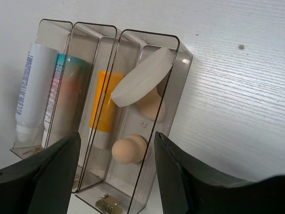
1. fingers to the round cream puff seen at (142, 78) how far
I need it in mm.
~90 mm
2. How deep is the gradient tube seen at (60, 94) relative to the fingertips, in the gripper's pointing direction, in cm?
~13.9 cm
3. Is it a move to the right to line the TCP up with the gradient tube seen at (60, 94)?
no
